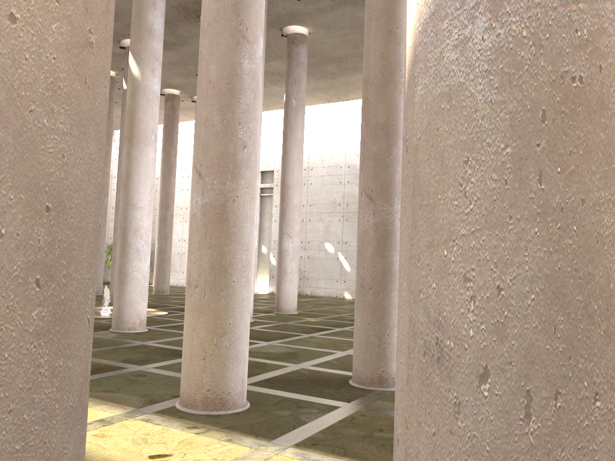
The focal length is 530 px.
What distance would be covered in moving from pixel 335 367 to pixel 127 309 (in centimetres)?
582

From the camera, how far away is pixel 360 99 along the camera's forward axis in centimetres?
2970

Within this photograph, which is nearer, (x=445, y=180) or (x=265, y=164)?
(x=445, y=180)

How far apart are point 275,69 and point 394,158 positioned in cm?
1756

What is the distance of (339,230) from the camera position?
2949 cm

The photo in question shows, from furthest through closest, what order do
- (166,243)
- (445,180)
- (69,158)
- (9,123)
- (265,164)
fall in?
1. (265,164)
2. (166,243)
3. (69,158)
4. (9,123)
5. (445,180)

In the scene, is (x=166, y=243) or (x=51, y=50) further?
(x=166, y=243)

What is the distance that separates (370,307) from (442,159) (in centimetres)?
625

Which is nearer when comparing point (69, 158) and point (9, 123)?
point (9, 123)

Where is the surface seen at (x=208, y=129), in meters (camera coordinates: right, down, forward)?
(-1.17, -1.20, 6.33)

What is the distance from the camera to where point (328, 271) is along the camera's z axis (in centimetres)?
2962

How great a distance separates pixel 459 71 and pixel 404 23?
22.8ft

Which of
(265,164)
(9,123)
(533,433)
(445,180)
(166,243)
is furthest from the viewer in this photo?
(265,164)

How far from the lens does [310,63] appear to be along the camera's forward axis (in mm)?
23106

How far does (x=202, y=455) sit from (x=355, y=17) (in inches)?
671

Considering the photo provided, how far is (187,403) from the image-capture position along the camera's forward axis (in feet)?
20.2

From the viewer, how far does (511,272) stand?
5.01 ft

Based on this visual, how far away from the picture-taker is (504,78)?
1573 mm

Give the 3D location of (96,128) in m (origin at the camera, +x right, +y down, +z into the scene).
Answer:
(-0.82, -0.40, 2.07)

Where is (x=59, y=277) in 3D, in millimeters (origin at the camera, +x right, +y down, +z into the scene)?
(-883, 165, 1894)

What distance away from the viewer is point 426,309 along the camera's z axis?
1692 millimetres

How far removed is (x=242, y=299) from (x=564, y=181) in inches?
202

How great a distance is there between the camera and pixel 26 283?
1797mm
